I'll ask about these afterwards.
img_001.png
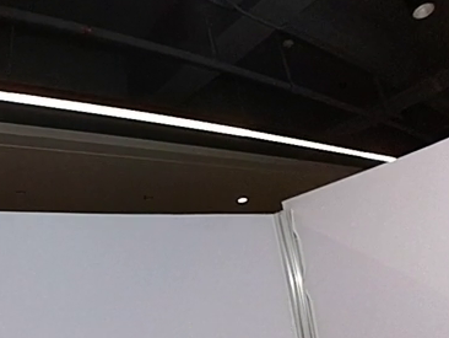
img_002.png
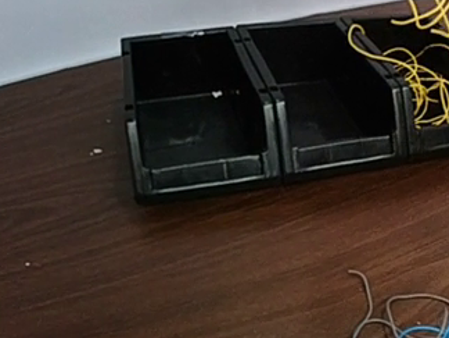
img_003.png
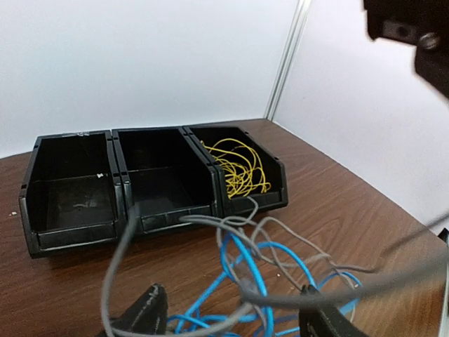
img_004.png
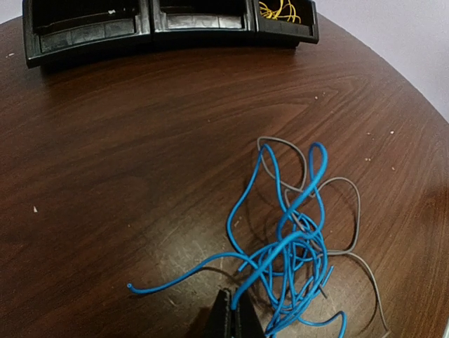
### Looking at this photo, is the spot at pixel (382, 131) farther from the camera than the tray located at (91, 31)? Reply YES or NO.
YES

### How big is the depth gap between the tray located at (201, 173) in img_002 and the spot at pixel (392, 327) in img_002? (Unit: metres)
Around 0.06 metres, I think.

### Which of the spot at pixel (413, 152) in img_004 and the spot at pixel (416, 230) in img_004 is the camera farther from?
That's the spot at pixel (413, 152) in img_004.

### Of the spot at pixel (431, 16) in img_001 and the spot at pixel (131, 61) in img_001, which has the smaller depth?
It's the spot at pixel (431, 16) in img_001.

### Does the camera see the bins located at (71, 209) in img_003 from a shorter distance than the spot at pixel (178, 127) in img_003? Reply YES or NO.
YES

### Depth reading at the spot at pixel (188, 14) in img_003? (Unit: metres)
It's roughly 0.45 metres from the lens.

